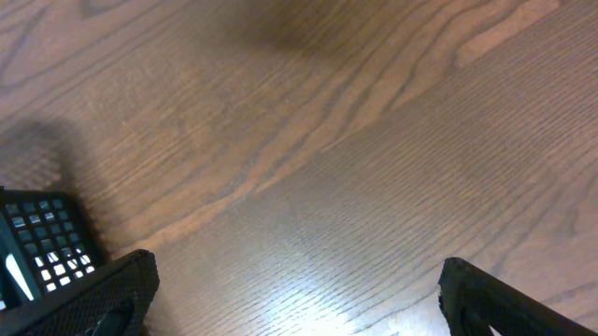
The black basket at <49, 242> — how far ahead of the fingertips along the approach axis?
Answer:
I'd say 13.6 cm.
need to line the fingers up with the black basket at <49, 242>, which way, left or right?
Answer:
Left, that's it.
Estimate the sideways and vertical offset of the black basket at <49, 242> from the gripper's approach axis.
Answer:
Go 21.5 cm to the left and 9.7 cm down.
